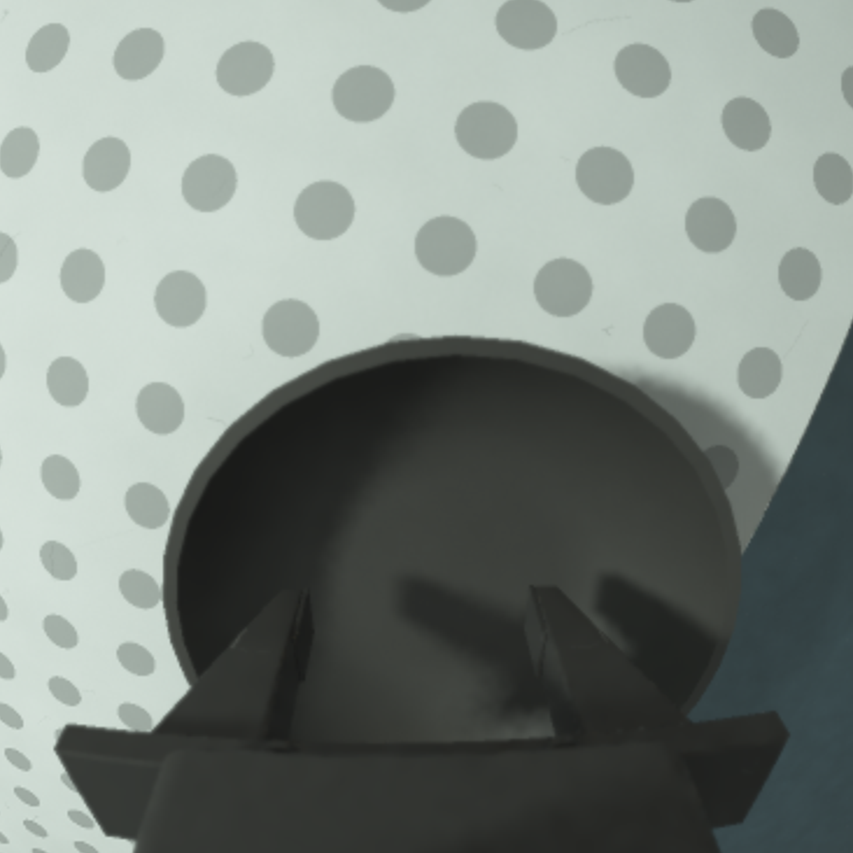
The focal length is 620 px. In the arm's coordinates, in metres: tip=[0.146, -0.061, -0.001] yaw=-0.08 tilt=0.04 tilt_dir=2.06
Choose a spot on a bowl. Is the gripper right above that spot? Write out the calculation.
Bowl: pixel (453, 537)
Spot straight below the gripper: (420, 560)
Gap right in the picture ≈ 0.008 m
Gap up in the picture ≈ 0.006 m
Picture right, in the arm's axes = (cos(yaw), sin(yaw)) = (cos(-0.08), sin(-0.08)) = (0.997, -0.080)
Picture up, in the arm's axes = (-sin(yaw), cos(yaw)) = (0.080, 0.997)
Move = gap right · picture right + gap up · picture up = 0.008 · (0.997, -0.080) + 0.006 · (0.080, 0.997) = (0.008, 0.005) m
Goal = tip + move = (0.146, -0.061) + (0.008, 0.005) = (0.154, -0.056) m
Distance to move = √(0.008² + 0.005²) = 0.009 m
Lined up (within 0.02 m)? 0.009 < 0.02, so yes
